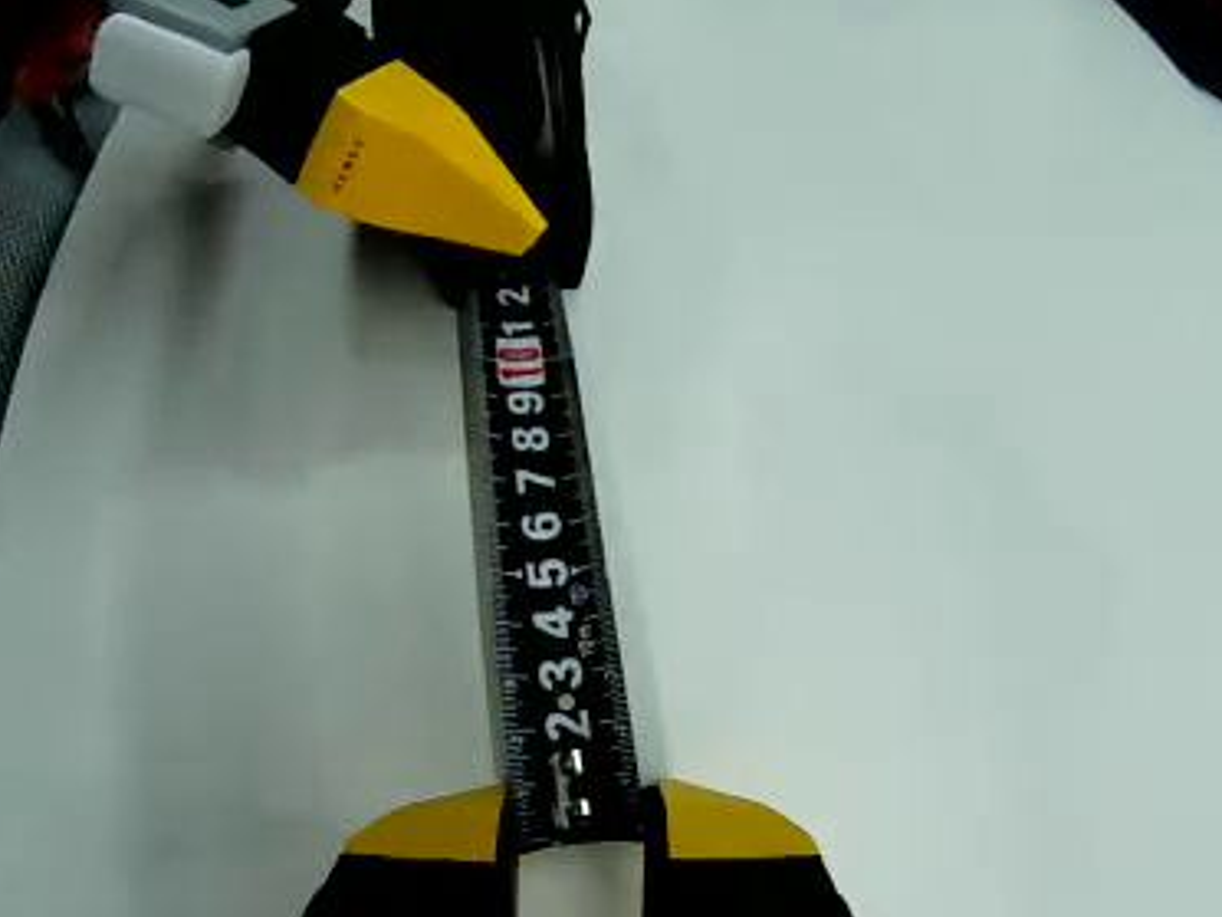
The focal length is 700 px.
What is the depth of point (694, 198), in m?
0.188
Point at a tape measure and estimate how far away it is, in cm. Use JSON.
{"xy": [569, 770], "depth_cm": 10.6}
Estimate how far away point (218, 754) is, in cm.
12.7
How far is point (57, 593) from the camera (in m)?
0.144
